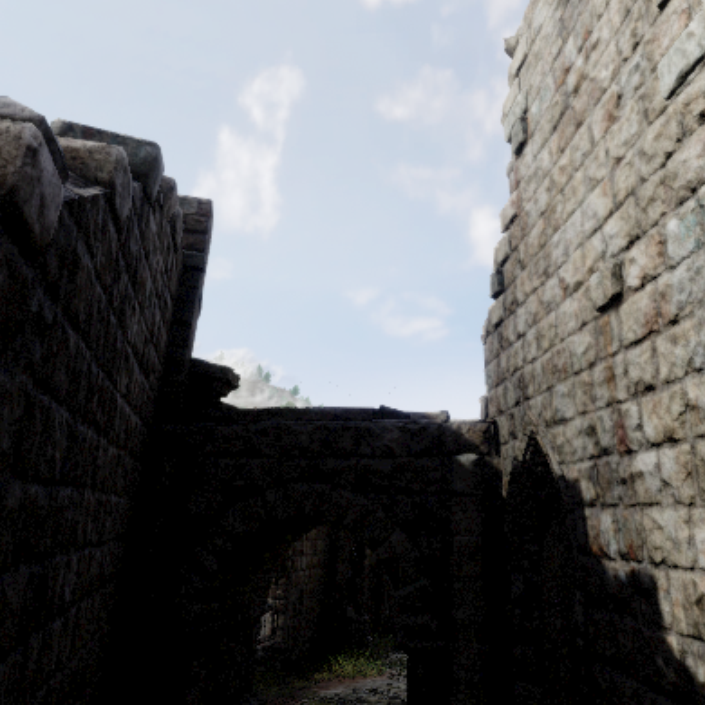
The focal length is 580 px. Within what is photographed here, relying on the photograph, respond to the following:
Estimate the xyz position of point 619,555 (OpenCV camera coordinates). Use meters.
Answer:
(2.18, 1.64, 4.53)

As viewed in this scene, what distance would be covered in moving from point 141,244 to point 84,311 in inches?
82.6

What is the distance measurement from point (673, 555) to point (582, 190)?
3.48 meters

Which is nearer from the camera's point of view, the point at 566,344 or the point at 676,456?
the point at 676,456

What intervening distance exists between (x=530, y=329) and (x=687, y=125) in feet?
10.6

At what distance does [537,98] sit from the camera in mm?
6975

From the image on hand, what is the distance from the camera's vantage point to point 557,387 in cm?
591

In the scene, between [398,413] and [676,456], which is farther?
[398,413]

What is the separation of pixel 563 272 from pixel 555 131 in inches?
68.0

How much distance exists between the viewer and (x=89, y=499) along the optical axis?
5.30 m

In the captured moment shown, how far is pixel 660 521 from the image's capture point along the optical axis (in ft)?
13.1

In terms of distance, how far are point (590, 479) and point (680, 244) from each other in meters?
2.27

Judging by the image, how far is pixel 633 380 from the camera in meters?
4.43

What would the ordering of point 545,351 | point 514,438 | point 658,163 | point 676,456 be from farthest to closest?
1. point 514,438
2. point 545,351
3. point 658,163
4. point 676,456

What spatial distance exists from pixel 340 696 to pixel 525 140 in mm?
12482

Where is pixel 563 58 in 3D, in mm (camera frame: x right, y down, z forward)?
(2414, -3331, 6224)

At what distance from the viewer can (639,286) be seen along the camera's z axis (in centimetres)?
441

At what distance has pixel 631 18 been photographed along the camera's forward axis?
4728mm

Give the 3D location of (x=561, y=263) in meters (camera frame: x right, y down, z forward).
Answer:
(2.28, -0.97, 5.98)

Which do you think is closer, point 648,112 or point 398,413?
point 648,112

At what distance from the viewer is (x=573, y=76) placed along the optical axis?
590cm

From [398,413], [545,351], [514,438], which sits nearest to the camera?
[545,351]

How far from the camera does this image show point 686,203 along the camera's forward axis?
12.6 ft
